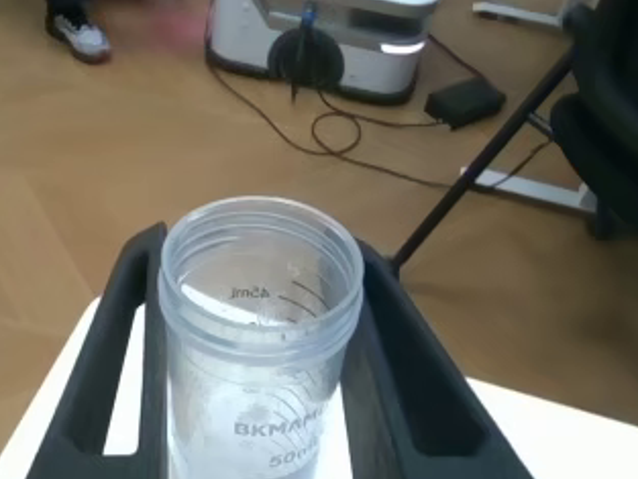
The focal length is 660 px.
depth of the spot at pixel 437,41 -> Depth: 2.20 m.
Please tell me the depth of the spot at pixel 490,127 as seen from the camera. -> Looks like 1.90 m.
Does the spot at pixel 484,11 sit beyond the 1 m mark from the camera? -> yes
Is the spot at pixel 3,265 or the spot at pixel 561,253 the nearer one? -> The spot at pixel 3,265 is the nearer one.
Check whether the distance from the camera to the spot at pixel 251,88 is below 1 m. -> no
